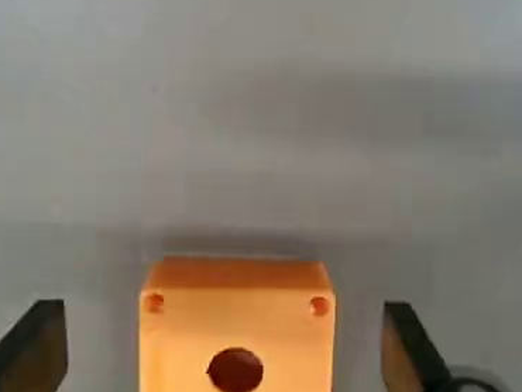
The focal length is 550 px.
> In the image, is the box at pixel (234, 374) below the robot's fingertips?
yes
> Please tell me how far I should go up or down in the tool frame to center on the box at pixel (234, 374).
2.2 in down
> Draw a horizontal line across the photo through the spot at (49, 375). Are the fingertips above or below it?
above
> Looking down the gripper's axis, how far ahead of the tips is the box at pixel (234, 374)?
about 2.3 in
